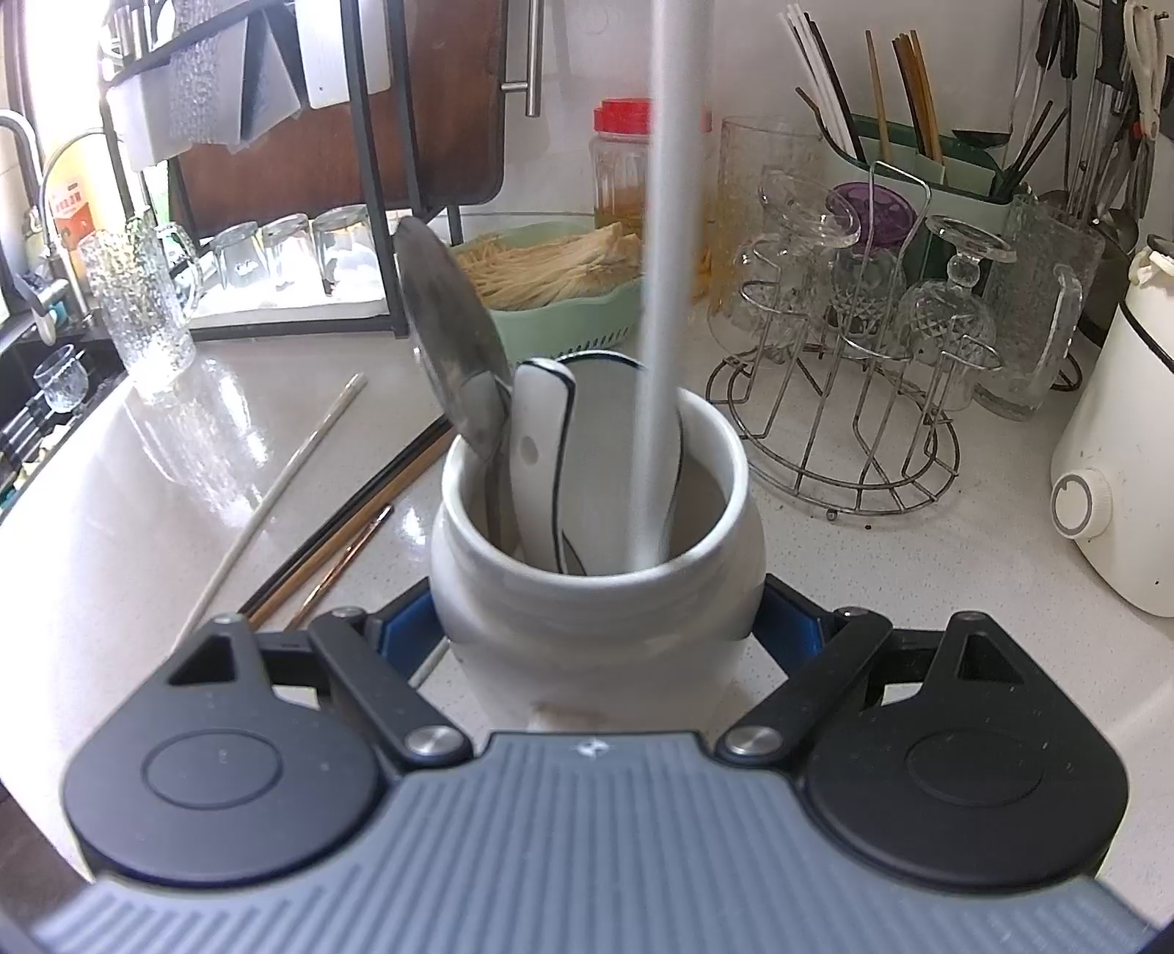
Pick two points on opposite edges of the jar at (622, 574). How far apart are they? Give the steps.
Physical span ≈ 6.9 cm
Edge pixels: (438, 614), (764, 544)
Apparent span = √((764 - 438)² + (614 - 544)²) = 333 px
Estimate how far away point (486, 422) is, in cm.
10.6
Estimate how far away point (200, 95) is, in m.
0.287
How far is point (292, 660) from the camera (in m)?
0.075
